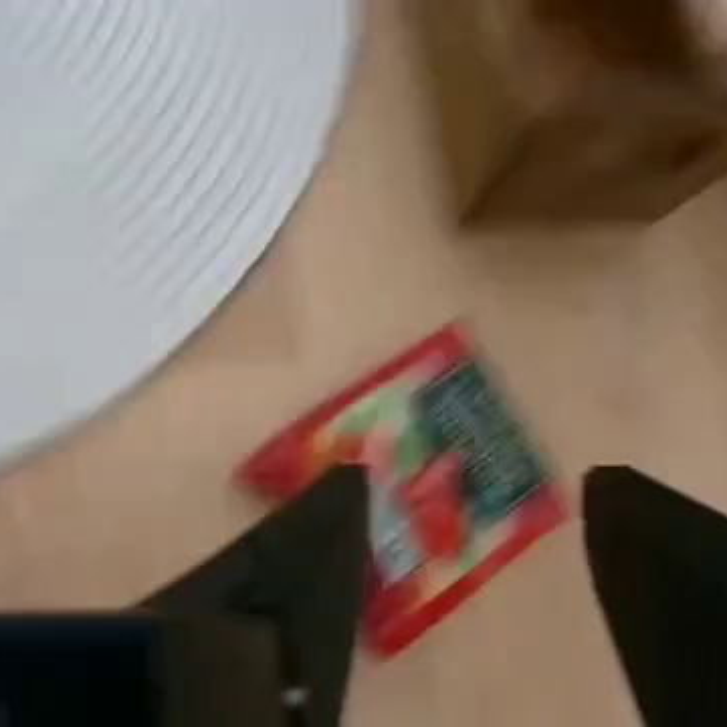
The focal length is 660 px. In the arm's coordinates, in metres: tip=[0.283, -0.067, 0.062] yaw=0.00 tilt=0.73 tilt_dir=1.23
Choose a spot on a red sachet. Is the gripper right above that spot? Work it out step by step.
Red sachet: pixel (421, 485)
Going straight down, the gripper lands at: (385, 512)
Gap right in the picture ≈ 0.009 m
Gap up in the picture ≈ 0.007 m
Picture right, in the arm's axes = (cos(yaw), sin(yaw)) = (cos(0.00), sin(0.00)) = (1.000, 0.000)
Picture up, in the arm's axes = (-sin(yaw), cos(yaw)) = (0.000, 1.000)
Move = gap right * picture right + gap up * picture up = 0.009 * (1.000, 0.000) + 0.007 * (0.000, 1.000) = (0.009, 0.007) m
New position = tip + move = (0.283, -0.067) + (0.009, 0.007) = (0.292, -0.060) m
Length of the move = sqrt(0.009^2 + 0.007^2) = 0.011 m
Lined up (within 0.02 m)? 0.011 < 0.02, so yes
